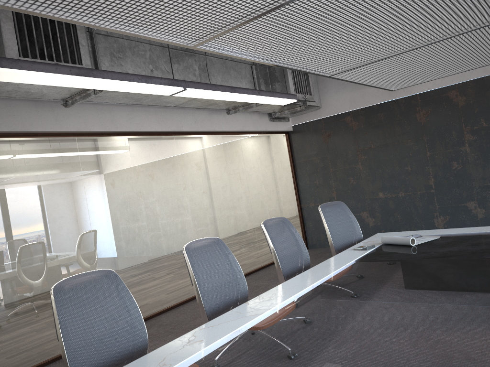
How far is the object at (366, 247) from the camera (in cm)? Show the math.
Edge pixels: (354, 249), (375, 247)
Real size: about 19.8 cm
Size in the image = sqrt((375 - 354)^2 + (249 - 247)^2) = 21 px
Focal length: about 420 px
Depth = focal length * real size / size in the image = 420 * 19.8 / 21 = 396.0 cm
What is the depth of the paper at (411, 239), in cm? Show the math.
Edge pixels: (381, 241), (439, 237)
Real size: about 53.8 cm
Size in the image = sqrt((439 - 381)^2 + (241 - 237)^2) = 58 px
Depth = focal length * real size / size in the image = 420 * 53.8 / 58 = 389.6 cm
